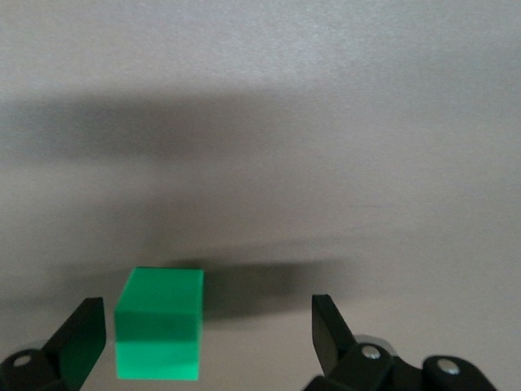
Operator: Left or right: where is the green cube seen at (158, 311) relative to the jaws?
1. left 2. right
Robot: 1.
